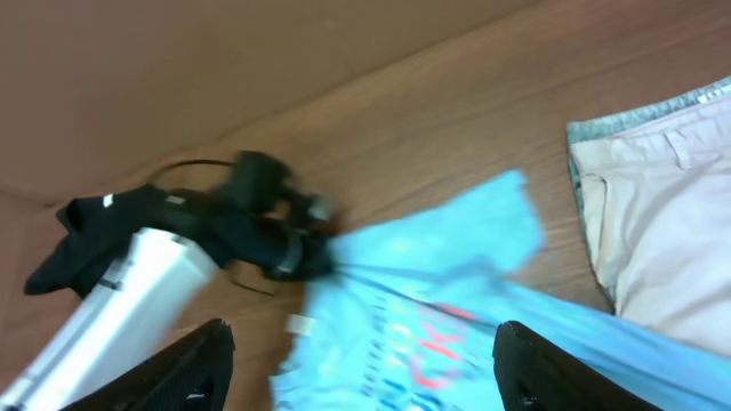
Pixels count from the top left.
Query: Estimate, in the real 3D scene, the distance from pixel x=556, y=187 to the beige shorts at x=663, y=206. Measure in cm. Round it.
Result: approx. 12 centimeters
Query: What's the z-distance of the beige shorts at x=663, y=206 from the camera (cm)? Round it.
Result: approx. 43 centimeters
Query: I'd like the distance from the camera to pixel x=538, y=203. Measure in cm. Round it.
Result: approx. 52 centimeters
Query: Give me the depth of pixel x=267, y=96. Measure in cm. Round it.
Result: approx. 71 centimeters
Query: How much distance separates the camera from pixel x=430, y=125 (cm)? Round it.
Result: approx. 62 centimeters
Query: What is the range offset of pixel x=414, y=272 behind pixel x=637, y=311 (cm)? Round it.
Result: approx. 14 centimeters
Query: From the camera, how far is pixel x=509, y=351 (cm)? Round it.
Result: approx. 9 centimeters
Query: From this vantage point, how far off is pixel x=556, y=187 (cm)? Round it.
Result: approx. 51 centimeters
